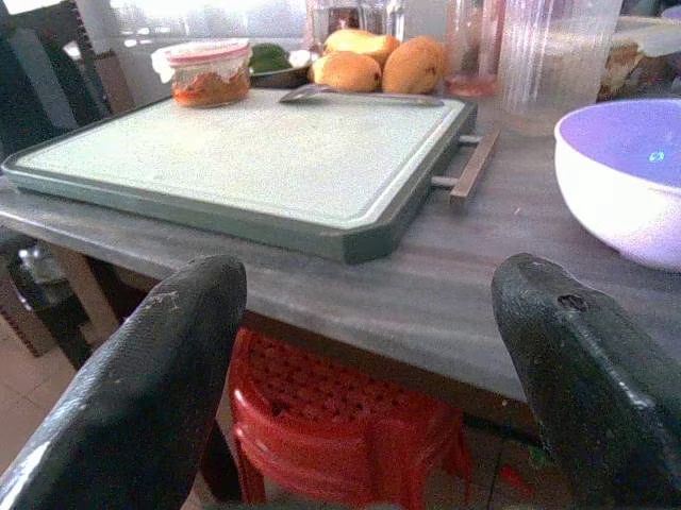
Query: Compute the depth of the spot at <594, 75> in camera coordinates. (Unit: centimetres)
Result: The spot at <594, 75> appears at a camera distance of 39.5 centimeters.
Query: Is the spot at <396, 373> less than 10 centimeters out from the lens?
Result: no
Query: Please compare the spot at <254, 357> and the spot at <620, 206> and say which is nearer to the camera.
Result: Between the spot at <254, 357> and the spot at <620, 206>, the one closer to the camera is the spot at <620, 206>.
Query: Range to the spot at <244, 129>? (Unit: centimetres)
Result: The spot at <244, 129> appears at a camera distance of 44.0 centimeters.
